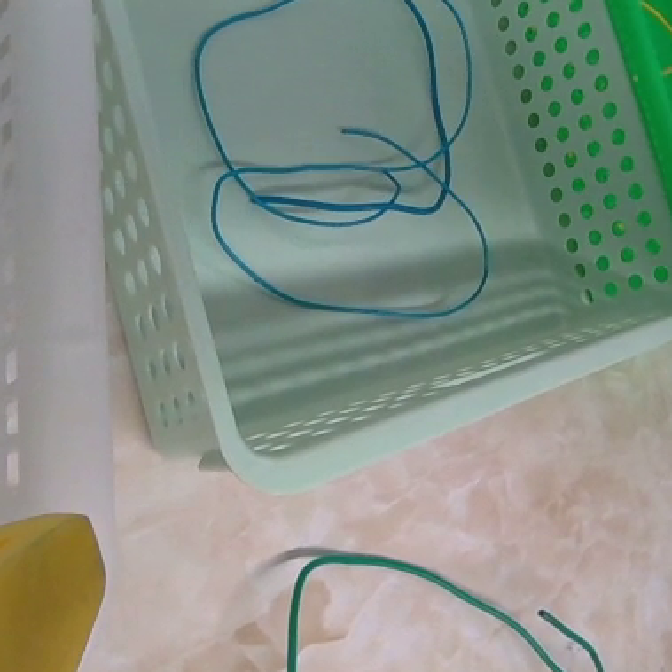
1. The white basket at pixel column 302, row 392 sideways from the fingers: how far?
left: 2.3 inches
2. How much farther forward along the gripper's axis is the white basket at pixel column 302, row 392 than the fingertips?
~6.6 inches
